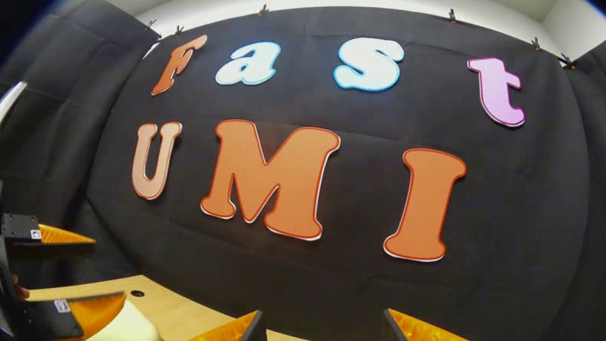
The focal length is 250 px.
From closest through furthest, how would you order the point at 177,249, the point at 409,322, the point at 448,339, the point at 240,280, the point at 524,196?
the point at 448,339 → the point at 409,322 → the point at 524,196 → the point at 240,280 → the point at 177,249

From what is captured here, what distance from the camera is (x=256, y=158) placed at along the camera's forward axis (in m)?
0.627

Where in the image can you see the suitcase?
(123, 336)

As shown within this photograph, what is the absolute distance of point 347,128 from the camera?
582 millimetres

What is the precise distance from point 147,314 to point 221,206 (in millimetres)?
462

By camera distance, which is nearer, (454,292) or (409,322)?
(409,322)

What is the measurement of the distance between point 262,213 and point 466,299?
1.951 ft

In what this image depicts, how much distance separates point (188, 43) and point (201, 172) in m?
0.671

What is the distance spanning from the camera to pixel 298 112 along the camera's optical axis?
0.625 m

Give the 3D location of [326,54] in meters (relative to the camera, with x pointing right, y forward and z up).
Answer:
(0.058, 0.641, 0.384)

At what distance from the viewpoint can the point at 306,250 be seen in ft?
1.859

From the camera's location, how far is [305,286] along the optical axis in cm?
56.1

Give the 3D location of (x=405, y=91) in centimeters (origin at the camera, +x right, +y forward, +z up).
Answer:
(25.1, 55.9, 23.8)

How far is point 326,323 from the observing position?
0.541 meters

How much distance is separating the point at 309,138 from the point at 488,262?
1.888 feet

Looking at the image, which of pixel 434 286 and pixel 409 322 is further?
pixel 434 286

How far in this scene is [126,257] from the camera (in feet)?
2.483

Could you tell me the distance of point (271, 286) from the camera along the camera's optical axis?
1.924 ft
